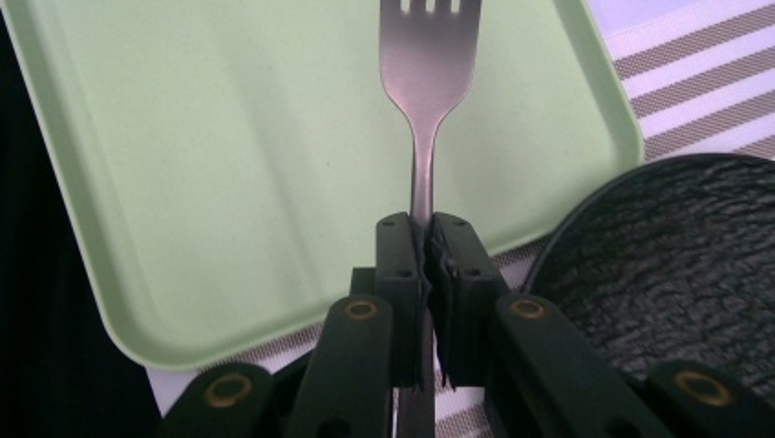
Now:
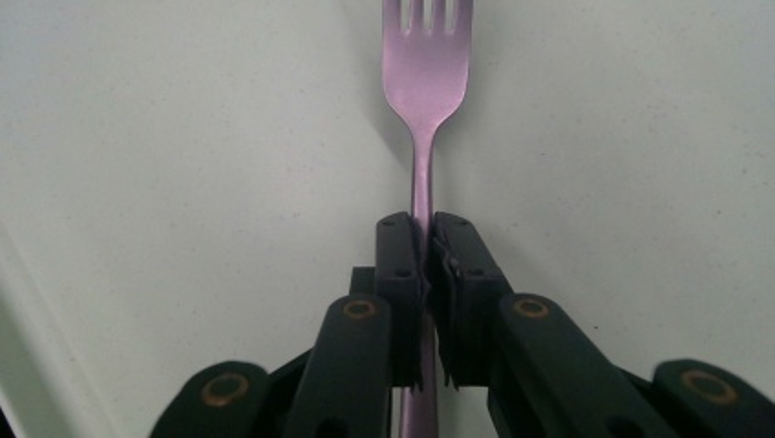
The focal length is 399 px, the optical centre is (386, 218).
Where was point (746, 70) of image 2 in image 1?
[534, 63]
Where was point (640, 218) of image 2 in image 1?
[463, 123]
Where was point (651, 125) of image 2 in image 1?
[482, 76]
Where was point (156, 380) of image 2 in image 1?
[144, 141]
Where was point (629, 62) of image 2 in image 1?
[481, 41]
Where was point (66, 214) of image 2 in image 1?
[107, 19]
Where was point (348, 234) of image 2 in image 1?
[298, 86]
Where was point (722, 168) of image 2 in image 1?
[510, 109]
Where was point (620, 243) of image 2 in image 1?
[449, 133]
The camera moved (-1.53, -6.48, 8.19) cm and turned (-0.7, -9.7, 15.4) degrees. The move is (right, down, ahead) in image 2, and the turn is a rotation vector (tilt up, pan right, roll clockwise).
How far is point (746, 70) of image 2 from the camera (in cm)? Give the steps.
Match in image 1: (534, 63)
Lens distortion: small
Corrected for the turn = (534, 63) rotated by (0.7, 9.7, -15.4) degrees = (564, 0)
Parallax in x = 564 - 746 = -182 px
Pixels from centre = 564 - 386 = 178 px
Depth = (focal length * move right - pixels from centre * move ahead) / parallax = (399 * (-1.53) - 178 * 8.19) / (-182) = (-610.47 - 1457.82) / (-182) = -2068.29 / (-182) = 11.4 cm
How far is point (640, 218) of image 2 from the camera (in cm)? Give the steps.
Match in image 1: (463, 123)
Lens distortion: small
Corrected for the turn = (463, 123) rotated by (0.7, 9.7, -15.4) degrees = (505, 87)
Parallax in x = 505 - 640 = -135 px
Pixels from centre = 505 - 386 = 119 px
Depth = (focal length * move right - pixels from centre * move ahead) / parallax = (399 * (-1.53) - 119 * 8.19) / (-135) = (-610.47 - 974.61) / (-135) = -1585.08 / (-135) = 11.7 cm
